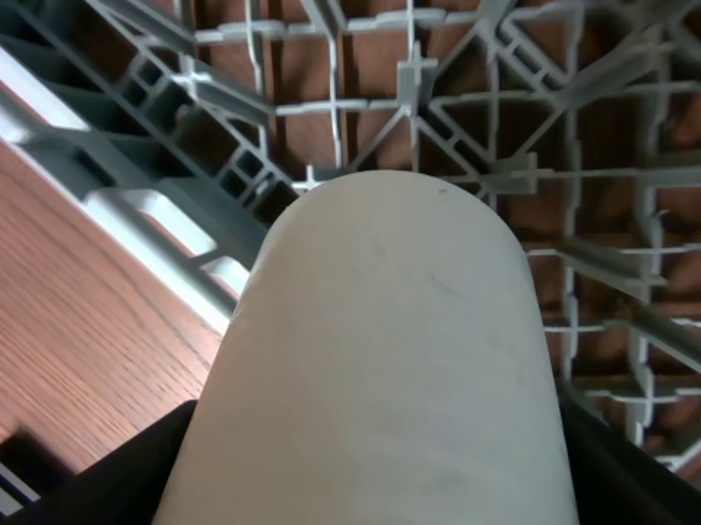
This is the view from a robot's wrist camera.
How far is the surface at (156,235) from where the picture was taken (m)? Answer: About 0.168 meters from the camera.
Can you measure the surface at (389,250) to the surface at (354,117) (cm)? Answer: roughly 16.2 centimeters
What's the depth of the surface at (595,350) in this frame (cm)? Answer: It's about 24.0 centimeters away.
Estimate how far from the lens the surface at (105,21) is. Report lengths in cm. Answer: The depth is 24.4 centimeters.
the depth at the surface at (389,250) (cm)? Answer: About 8.9 centimeters from the camera.
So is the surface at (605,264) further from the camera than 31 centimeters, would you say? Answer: no
